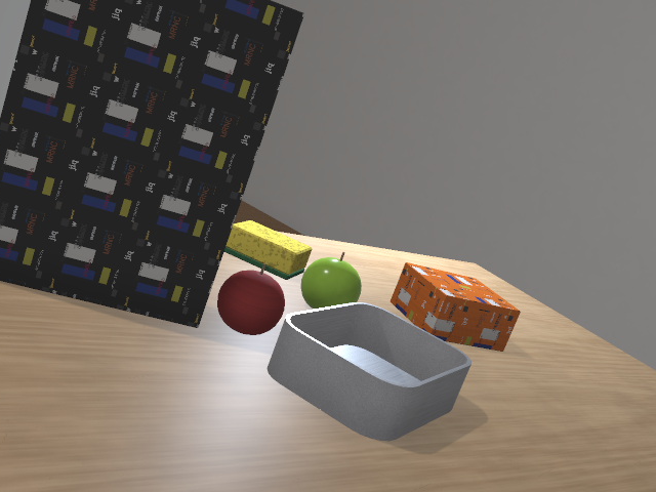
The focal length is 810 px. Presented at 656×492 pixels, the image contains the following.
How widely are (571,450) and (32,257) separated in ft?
1.633

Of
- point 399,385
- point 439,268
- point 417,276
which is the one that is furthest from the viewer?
point 439,268

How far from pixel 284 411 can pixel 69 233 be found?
22.4cm

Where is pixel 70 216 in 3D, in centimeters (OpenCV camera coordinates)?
(-20.5, -2.3, 65.1)

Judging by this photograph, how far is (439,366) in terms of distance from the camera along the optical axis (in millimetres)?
750

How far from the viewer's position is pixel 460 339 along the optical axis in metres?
0.921

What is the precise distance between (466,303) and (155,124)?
424 millimetres

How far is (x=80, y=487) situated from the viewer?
44.1 centimetres

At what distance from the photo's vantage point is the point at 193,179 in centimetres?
66.1

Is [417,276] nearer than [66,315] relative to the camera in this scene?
No

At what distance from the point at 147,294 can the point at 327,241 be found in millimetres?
512

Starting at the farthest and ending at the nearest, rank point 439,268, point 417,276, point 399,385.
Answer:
1. point 439,268
2. point 417,276
3. point 399,385

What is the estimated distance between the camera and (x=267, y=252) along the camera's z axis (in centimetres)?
92.6

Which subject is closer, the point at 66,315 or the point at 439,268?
the point at 66,315

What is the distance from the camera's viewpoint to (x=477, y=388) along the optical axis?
802 mm

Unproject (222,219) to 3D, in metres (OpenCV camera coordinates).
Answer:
(-0.087, -0.022, 0.677)

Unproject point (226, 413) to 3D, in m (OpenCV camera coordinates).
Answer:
(-0.072, 0.119, 0.576)

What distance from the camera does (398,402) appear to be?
612 millimetres

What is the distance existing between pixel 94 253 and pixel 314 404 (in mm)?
216

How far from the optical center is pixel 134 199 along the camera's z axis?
65.7 cm

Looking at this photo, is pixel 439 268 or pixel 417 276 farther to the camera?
pixel 439 268

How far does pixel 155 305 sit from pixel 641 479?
18.12 inches

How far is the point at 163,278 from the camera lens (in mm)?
682
